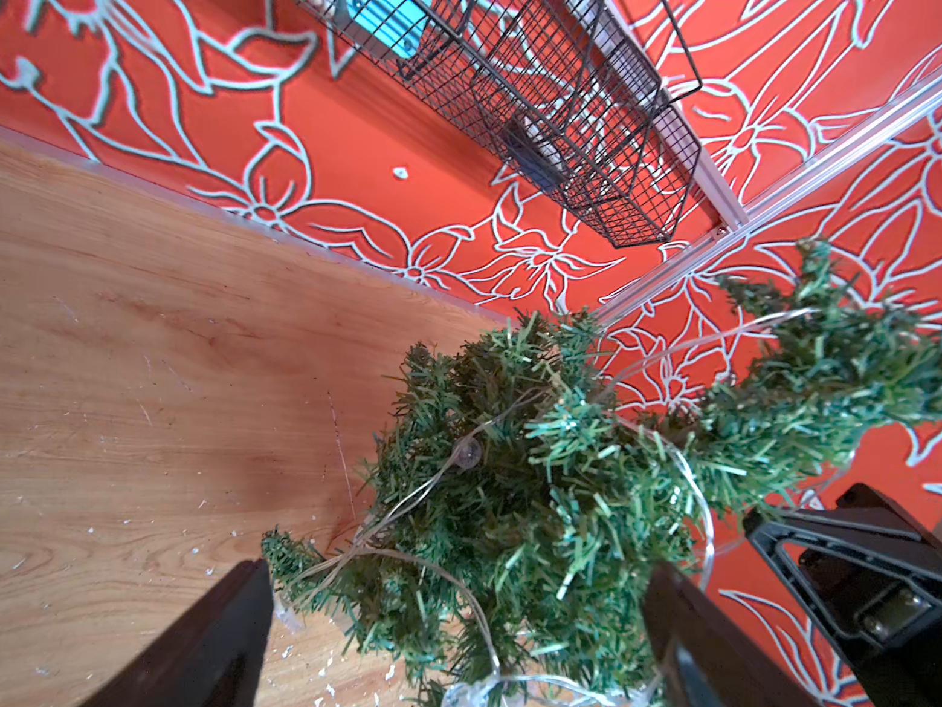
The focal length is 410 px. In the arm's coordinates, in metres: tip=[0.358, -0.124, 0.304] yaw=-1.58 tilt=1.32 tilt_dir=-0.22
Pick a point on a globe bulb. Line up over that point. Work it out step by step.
Globe bulb: at (468, 452)
Where the gripper would land: (163, 703)
Gap right in the picture ~ 0.050 m
Gap up in the picture ~ 0.077 m
Picture right, in the arm's axes = (cos(yaw), sin(yaw)) = (cos(-1.58), sin(-1.58)) = (-0.009, -1.000)
Picture up, in the arm's axes = (-sin(yaw), cos(yaw)) = (1.000, -0.009)
Move = gap right * picture right + gap up * picture up = 0.050 * (-0.009, -1.000) + 0.077 * (1.000, -0.009) = (0.077, -0.051) m
Target = tip + move = (0.358, -0.124) + (0.077, -0.051) = (0.435, -0.175) m
Length of the move = sqrt(0.077**2 + (-0.051)**2) = 0.092 m
Lined up already (within 0.02 m)? 0.092 >= 0.02, so no
